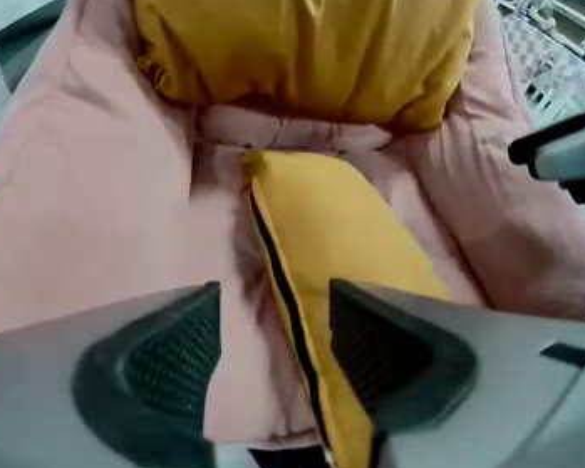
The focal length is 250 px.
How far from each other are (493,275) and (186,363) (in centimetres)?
35.2

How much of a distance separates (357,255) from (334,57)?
8.50 inches

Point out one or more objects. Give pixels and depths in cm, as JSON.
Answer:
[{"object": "small cushion", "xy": [347, 247], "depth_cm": 23.4}]

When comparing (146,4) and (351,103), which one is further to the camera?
(351,103)

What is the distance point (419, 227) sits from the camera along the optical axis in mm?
356

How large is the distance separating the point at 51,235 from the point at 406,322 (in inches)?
6.77

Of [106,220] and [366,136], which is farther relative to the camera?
[366,136]

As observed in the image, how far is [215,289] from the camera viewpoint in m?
0.096

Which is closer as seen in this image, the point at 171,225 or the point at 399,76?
the point at 171,225

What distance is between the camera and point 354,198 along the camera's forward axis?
270 millimetres

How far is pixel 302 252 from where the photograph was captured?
0.774 feet

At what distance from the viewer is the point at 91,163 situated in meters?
0.142

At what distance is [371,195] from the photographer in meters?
0.285

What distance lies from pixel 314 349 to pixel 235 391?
80 millimetres

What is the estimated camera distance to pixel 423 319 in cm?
6.8

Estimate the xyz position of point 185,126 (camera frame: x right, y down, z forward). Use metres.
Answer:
(-0.124, -0.119, 0.255)

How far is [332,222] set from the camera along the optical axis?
0.799 ft

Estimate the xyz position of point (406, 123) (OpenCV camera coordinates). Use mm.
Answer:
(190, -170, 365)
